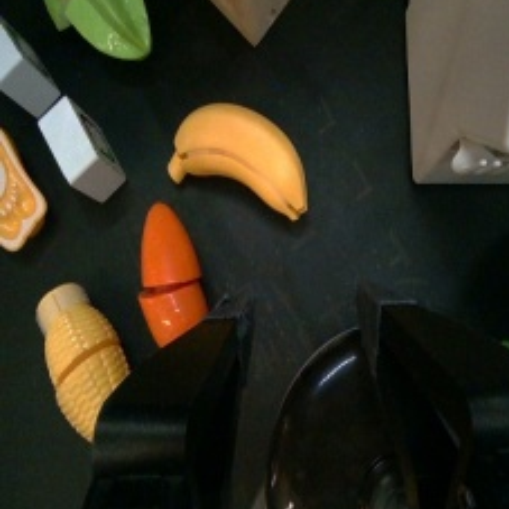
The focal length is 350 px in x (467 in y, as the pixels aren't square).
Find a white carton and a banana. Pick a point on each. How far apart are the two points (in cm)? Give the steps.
White carton: pixel (77, 142), depth ≈ 20.3 cm
Banana: pixel (238, 142), depth ≈ 20.8 cm
Difference in the image plane ≈ 9.3 cm
Depth difference = 20.8 − 20.3 = 0.5 cm
Straight-line distance = √(difference in the image plane² + depth difference²) = √(9.3² + 0.5²) = 9.3 cm
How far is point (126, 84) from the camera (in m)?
0.24
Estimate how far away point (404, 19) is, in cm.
23.9
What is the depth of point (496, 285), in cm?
22.0
